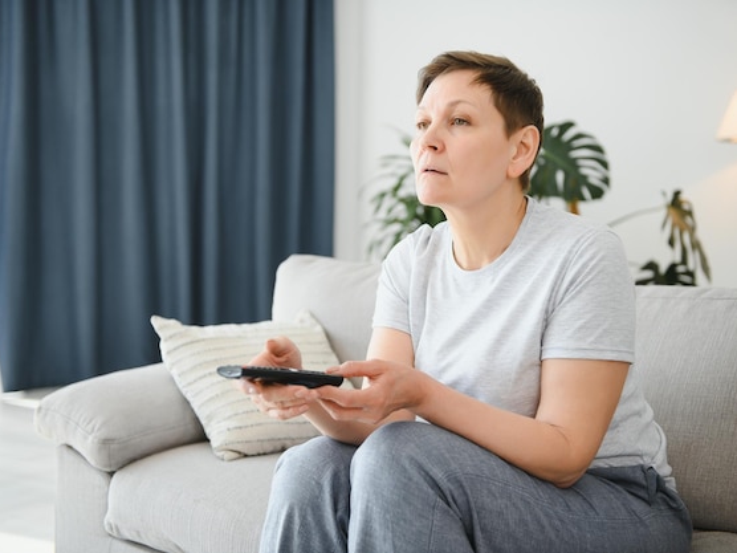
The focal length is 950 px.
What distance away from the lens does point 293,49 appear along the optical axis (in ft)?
15.9

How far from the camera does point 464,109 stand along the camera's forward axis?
1456 millimetres

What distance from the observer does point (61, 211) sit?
14.1ft

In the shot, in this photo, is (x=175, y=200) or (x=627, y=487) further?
(x=175, y=200)

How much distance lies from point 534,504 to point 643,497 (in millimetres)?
217

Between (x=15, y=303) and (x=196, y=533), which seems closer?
(x=196, y=533)

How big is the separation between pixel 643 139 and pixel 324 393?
3.08 metres

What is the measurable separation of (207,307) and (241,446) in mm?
2784

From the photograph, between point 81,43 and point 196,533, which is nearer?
point 196,533

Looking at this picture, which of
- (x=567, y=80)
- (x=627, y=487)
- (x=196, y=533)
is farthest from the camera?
(x=567, y=80)

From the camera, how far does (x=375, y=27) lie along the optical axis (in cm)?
479

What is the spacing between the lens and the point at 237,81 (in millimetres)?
4782

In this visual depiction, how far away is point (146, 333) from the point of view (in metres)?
4.56

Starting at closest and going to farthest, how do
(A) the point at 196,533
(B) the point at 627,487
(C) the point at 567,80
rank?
(B) the point at 627,487 < (A) the point at 196,533 < (C) the point at 567,80

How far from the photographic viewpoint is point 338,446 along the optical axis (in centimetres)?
142

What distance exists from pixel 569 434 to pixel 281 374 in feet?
1.31

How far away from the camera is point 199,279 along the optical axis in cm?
477

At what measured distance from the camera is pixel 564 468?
1.27m

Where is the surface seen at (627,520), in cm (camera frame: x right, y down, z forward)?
(36, 34, 130)

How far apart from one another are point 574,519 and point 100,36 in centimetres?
372

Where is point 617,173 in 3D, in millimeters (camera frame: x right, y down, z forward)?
(1057, -440, 4024)

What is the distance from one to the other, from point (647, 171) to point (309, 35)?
1910mm

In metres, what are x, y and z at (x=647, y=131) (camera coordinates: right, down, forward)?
(1.17, -0.60, 3.96)
